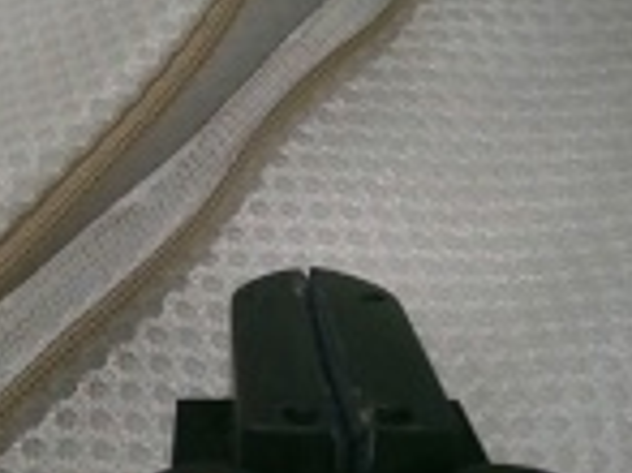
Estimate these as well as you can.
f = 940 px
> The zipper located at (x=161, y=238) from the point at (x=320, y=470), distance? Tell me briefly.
Roughly 50 millimeters in a straight line.
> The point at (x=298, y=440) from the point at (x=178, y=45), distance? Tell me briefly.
Roughly 76 millimeters in a straight line.
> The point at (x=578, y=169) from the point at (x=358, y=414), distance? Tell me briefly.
Roughly 73 millimeters in a straight line.
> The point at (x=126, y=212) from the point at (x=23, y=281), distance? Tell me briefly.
Roughly 16 millimeters in a straight line.
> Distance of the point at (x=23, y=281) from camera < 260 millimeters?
yes
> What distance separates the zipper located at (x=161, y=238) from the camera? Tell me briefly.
Close to 117 millimeters.
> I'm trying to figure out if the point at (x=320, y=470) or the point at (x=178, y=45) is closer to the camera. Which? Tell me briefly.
The point at (x=320, y=470), it seems.
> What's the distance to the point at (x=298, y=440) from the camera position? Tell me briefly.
75 millimeters or so.
